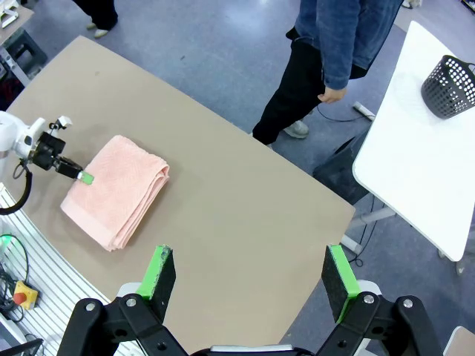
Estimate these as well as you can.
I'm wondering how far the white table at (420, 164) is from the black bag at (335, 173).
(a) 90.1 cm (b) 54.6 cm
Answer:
(b) 54.6 cm
